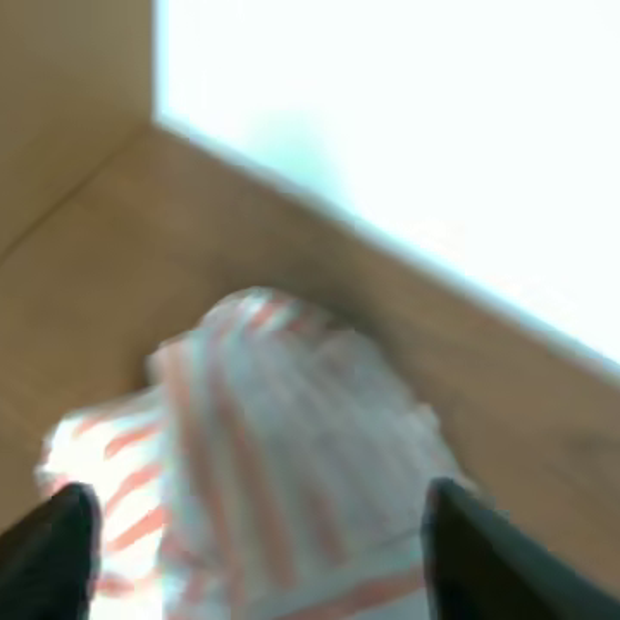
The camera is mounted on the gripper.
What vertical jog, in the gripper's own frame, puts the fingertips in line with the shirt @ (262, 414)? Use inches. 7 down
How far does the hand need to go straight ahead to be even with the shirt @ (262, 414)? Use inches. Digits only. 10
